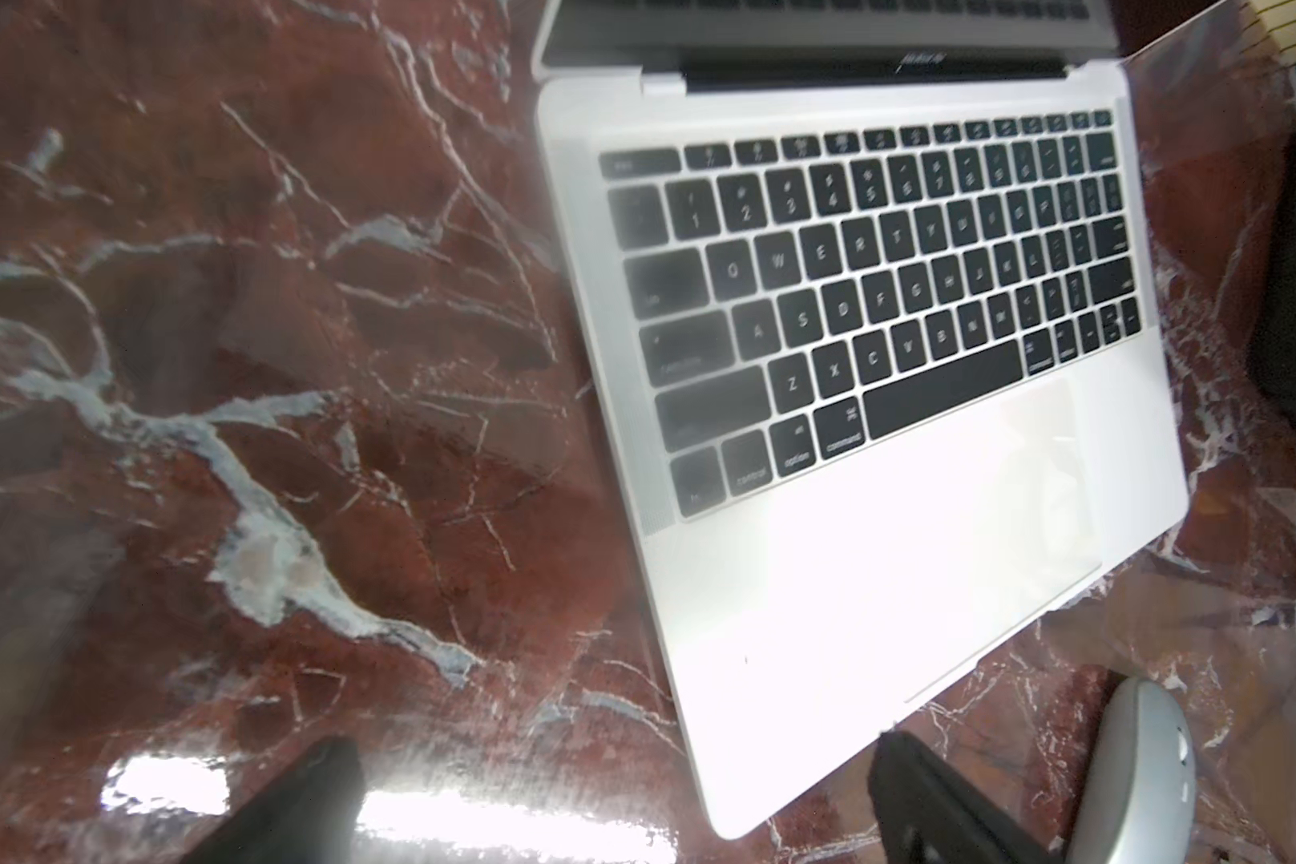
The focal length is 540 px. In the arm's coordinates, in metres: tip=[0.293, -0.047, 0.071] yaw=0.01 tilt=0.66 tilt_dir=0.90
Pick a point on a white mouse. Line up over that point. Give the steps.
White mouse: at (1129, 844)
Going straight down, the gripper lands at: (522, 652)
Offset right in the picture ~ 0.265 m
Offset up in the picture ~ -0.110 m
Picture right, in the arm's axes = (cos(yaw), sin(yaw)) = (cos(0.01), sin(0.01)) = (1.000, 0.010)
Picture up, in the arm's axes = (-sin(yaw), cos(yaw)) = (-0.010, 1.000)
Move = offset right * picture right + offset up * picture up = 0.265 * (1.000, 0.010) + (-0.110) * (-0.010, 1.000) = (0.266, -0.107) m
New position = tip + move = (0.293, -0.047) + (0.266, -0.107) = (0.559, -0.154) m
Distance to move = sqrt(0.266**2 + (-0.107)**2) = 0.287 m
Already lined up (within 0.02 m)? 0.287 >= 0.02, so no
